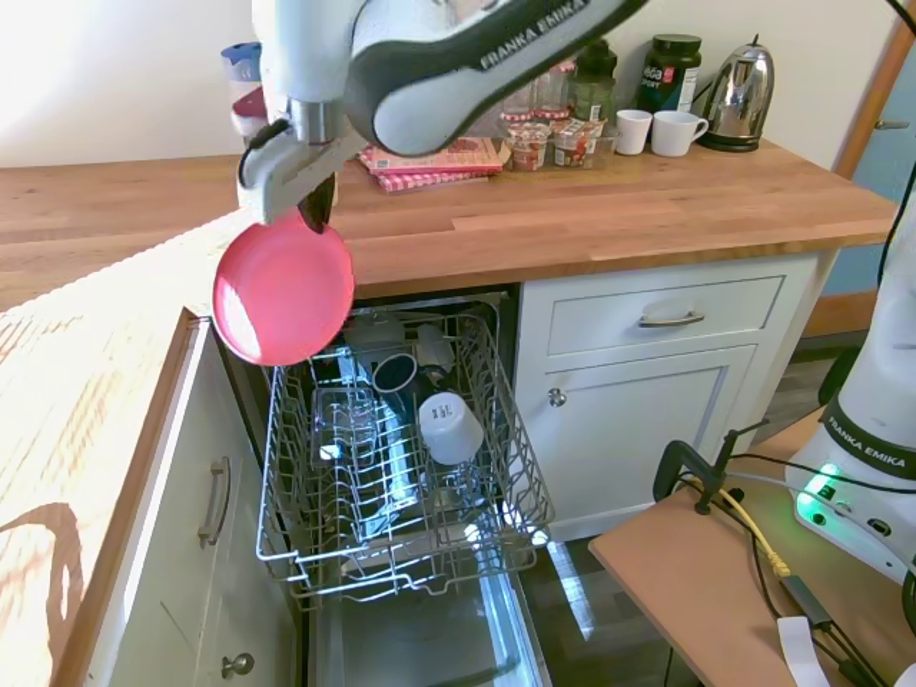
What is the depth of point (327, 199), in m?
0.695
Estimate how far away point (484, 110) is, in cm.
46.7
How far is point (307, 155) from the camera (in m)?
0.594
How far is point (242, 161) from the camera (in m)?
0.531
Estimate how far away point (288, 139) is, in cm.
56.5
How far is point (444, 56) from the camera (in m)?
0.425
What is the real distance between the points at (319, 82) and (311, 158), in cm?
10.3
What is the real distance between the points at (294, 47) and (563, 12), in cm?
22.4
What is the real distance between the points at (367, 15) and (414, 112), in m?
0.106
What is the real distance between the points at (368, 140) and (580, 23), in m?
0.187
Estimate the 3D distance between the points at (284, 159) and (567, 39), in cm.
28.8
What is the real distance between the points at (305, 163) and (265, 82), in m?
0.091
